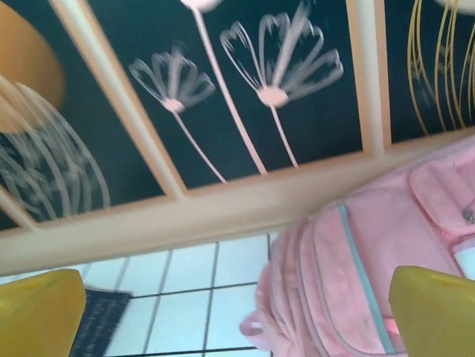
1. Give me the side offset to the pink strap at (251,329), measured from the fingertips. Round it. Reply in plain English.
Just about 3 centimetres right.
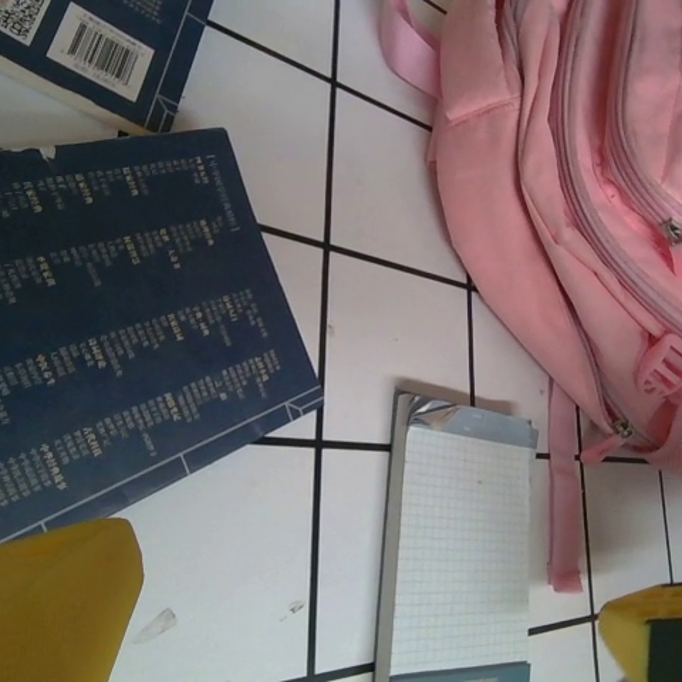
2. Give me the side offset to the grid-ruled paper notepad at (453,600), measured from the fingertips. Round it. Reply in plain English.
Just about 2 centimetres right.
